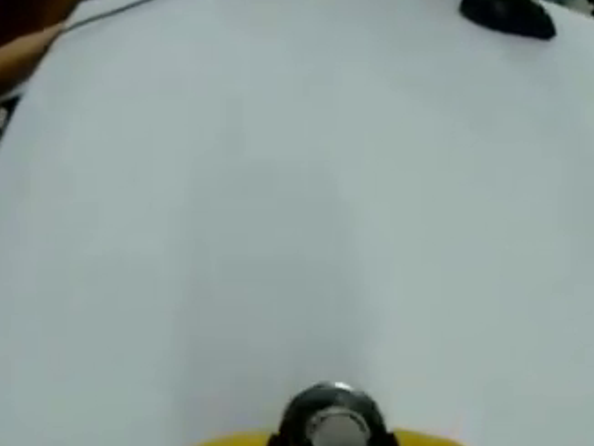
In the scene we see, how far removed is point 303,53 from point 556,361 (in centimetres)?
26.8

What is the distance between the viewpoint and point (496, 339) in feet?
0.562

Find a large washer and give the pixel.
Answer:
[330,434]

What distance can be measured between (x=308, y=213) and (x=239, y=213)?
37 millimetres

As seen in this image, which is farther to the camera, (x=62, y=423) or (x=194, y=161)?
(x=194, y=161)

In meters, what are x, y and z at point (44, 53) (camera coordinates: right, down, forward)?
(-0.401, -0.280, 0.478)

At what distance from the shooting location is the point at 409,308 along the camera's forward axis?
0.181 metres

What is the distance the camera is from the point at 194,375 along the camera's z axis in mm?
166

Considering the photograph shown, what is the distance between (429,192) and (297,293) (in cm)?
9.6

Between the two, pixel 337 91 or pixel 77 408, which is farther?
pixel 337 91

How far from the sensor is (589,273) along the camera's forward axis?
0.615ft

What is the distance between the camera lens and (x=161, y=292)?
187 millimetres

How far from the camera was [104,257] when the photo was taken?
196mm

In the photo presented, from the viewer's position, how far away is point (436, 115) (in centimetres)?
24.5

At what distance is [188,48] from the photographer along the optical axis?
0.286 m

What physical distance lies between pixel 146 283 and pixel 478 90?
26.4 centimetres

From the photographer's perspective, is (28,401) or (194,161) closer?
(28,401)

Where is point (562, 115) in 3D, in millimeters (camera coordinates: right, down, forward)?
(213, -95, 254)
